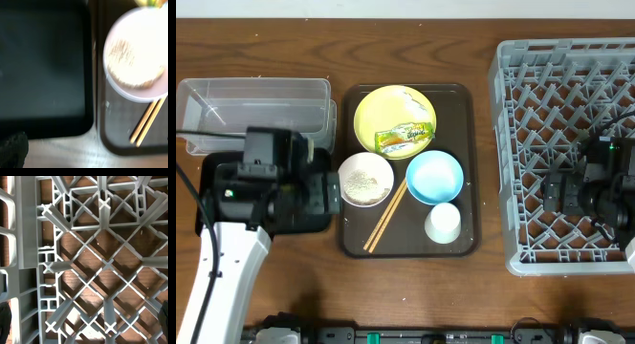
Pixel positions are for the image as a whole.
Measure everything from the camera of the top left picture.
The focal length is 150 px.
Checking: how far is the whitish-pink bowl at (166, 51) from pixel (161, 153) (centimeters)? 17.4 cm.
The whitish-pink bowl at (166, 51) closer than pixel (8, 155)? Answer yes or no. No.
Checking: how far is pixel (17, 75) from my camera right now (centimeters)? 23.7 cm.
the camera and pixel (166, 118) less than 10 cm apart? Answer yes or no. No.
